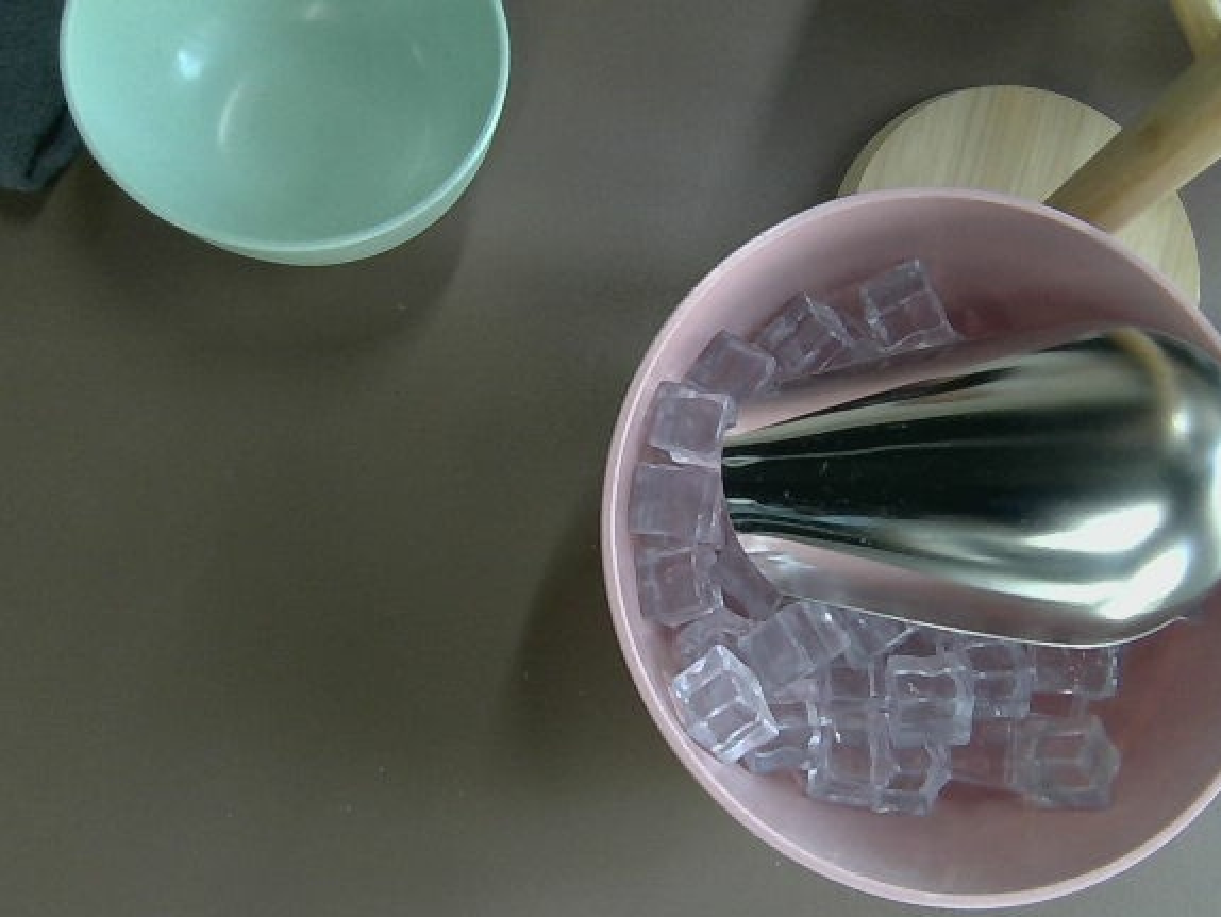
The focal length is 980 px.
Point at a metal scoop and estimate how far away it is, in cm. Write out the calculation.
Position in the image: (1066, 490)
Endpoints: (1025, 342), (1066, 643)
Size in the image = sqrt((1066 - 1025)**2 + (643 - 342)**2) = 304 px
Physical size ~ 8.6 cm
Depth = focal length * physical size / size in the image = 980 * 8.6 / 304 = 27.7 cm
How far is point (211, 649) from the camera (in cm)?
33.1
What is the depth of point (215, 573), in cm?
33.4
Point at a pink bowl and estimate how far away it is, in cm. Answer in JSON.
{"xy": [1013, 264], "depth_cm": 30.8}
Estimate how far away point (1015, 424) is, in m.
0.264
